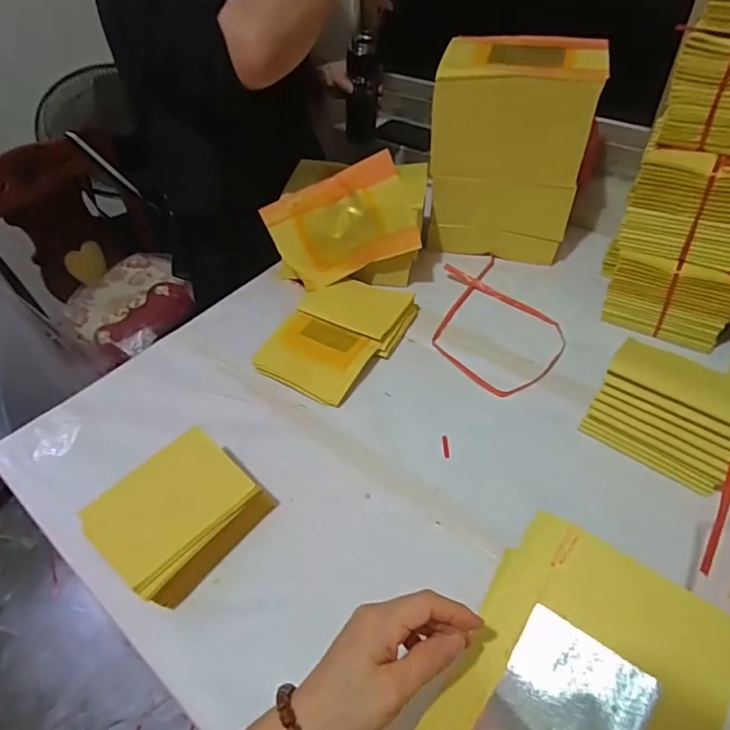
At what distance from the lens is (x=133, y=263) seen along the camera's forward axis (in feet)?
4.622

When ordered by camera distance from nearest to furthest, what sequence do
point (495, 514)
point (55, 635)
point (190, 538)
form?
point (190, 538)
point (495, 514)
point (55, 635)

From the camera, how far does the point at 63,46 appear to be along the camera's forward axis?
1750 mm

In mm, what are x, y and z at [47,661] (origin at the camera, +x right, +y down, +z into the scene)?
(-846, 790, 1343)

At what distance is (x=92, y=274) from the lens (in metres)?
1.404

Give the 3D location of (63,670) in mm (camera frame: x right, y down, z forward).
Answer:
(-803, 812, 1340)

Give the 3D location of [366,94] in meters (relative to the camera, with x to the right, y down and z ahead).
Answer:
(0.003, -0.583, 1.087)

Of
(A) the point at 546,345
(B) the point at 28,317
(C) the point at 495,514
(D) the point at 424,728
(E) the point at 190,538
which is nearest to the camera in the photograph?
(D) the point at 424,728

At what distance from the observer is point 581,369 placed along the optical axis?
750 mm

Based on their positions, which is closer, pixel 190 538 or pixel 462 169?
pixel 190 538

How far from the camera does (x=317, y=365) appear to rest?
0.756 meters

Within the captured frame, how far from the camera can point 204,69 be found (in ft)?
2.981

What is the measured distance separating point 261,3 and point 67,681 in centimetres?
159.1

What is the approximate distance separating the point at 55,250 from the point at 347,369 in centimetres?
100.9

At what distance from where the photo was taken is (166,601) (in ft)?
1.756

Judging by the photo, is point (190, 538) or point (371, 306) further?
point (371, 306)

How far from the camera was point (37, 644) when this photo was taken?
136.3 centimetres

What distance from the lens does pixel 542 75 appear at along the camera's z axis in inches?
28.15

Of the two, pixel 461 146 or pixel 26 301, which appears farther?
pixel 26 301

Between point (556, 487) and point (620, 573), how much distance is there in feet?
0.751

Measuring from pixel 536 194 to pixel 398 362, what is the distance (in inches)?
14.65

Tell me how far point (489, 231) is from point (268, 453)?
0.558m

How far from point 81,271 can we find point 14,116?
2.515 ft
